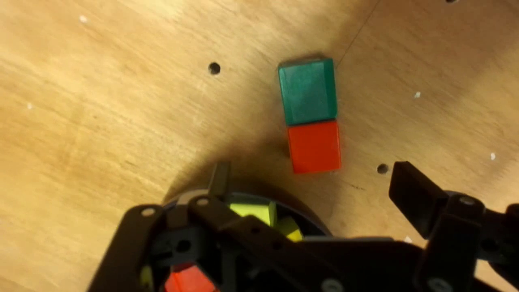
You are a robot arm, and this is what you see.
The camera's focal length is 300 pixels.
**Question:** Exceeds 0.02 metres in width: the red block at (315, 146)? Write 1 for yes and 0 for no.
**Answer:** 1

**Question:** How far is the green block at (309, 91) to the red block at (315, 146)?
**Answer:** 0.040 metres

